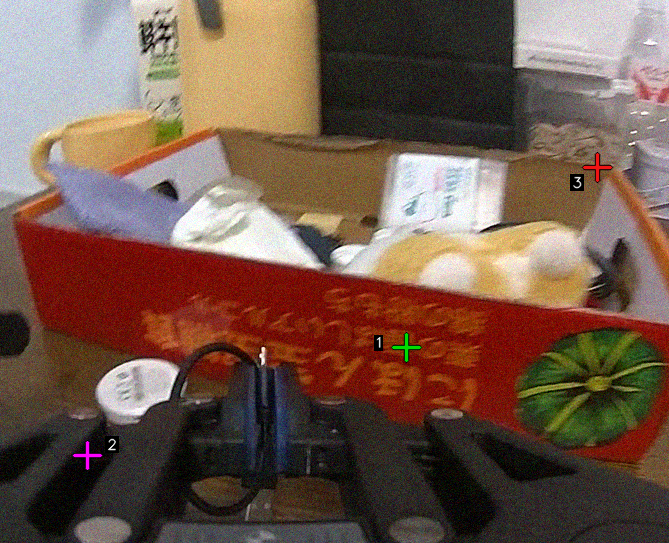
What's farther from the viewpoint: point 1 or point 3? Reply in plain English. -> That would be point 3.
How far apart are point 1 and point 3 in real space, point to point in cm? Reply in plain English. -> It's about 24.9 cm.
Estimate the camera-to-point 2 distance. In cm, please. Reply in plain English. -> 7.4 cm, roughly.
